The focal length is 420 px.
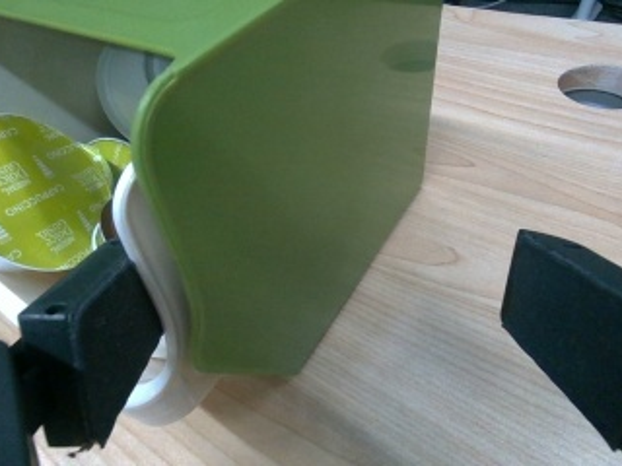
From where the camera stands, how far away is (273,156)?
9.7 centimetres

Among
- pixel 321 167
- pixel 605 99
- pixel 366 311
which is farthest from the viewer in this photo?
pixel 605 99

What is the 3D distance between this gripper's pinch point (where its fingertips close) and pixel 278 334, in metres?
0.037

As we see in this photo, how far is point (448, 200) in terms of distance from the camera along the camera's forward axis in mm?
215

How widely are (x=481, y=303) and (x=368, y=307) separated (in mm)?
46

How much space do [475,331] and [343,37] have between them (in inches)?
4.79

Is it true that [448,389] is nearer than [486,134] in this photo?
Yes

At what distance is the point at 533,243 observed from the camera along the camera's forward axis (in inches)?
3.39

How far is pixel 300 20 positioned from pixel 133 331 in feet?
0.232

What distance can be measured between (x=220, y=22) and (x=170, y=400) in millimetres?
83

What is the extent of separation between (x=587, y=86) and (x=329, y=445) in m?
0.284

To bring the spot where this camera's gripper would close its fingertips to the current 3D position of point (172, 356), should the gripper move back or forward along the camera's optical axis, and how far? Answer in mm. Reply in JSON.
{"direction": "back", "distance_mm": 22}

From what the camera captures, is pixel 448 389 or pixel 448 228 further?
pixel 448 228

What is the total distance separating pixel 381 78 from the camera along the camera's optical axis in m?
0.134

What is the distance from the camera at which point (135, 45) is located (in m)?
0.075

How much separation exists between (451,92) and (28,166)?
9.56 inches

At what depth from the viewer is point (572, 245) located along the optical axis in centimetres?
8.5

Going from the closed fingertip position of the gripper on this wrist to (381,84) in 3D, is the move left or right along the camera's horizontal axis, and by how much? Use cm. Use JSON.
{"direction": "right", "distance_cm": 1.9}

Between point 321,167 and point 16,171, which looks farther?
point 16,171

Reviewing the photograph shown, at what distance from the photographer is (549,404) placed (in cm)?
14.8

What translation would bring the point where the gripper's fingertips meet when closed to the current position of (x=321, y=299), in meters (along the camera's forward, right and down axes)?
(0.043, 0.000, 0.018)

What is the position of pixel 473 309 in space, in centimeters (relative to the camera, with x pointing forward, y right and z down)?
(17.5, 6.6, 3.1)

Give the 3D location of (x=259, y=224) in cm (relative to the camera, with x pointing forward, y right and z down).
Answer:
(10.2, -1.3, -0.2)

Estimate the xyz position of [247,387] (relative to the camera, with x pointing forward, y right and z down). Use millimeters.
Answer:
(163, -25, 60)

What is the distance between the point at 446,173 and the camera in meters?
0.228

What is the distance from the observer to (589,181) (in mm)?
213

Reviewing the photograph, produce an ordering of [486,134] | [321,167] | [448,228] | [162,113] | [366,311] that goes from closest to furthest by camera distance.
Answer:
[162,113] < [321,167] < [366,311] < [448,228] < [486,134]
